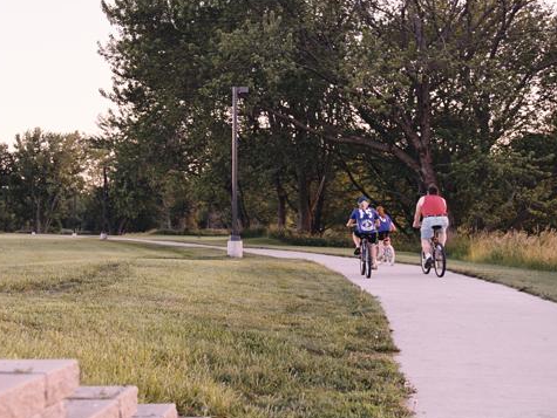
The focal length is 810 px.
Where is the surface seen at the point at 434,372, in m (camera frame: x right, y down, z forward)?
(1.30, 1.37, 6.77)

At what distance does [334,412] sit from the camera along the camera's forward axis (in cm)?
521

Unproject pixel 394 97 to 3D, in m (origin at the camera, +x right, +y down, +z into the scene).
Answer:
(4.52, -4.34, 31.83)

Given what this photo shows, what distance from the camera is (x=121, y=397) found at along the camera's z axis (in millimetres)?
3432

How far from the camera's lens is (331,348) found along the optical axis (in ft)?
24.9

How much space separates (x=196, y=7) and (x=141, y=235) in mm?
34181

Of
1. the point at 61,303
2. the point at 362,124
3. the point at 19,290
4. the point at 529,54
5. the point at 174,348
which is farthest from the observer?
the point at 362,124

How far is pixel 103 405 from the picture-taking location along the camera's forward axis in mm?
3237

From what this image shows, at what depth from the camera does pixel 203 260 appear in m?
21.6

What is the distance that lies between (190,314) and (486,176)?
24633mm

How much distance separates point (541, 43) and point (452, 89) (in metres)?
3.89

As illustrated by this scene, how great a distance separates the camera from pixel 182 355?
6.52m

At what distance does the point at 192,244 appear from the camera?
4113 centimetres

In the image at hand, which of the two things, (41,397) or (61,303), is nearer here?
(41,397)

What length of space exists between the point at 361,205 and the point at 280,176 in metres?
32.7

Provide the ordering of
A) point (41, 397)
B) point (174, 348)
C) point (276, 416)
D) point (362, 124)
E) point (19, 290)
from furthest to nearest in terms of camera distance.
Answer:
1. point (362, 124)
2. point (19, 290)
3. point (174, 348)
4. point (276, 416)
5. point (41, 397)

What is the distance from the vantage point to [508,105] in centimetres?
3167

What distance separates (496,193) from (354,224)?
1604 centimetres

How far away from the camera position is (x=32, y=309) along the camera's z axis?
8486 millimetres

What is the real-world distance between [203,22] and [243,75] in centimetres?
475

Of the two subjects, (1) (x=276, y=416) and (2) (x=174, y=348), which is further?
(2) (x=174, y=348)

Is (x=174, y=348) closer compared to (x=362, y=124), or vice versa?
(x=174, y=348)

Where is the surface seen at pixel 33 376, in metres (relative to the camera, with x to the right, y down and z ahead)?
(-0.83, 0.57, 2.72)
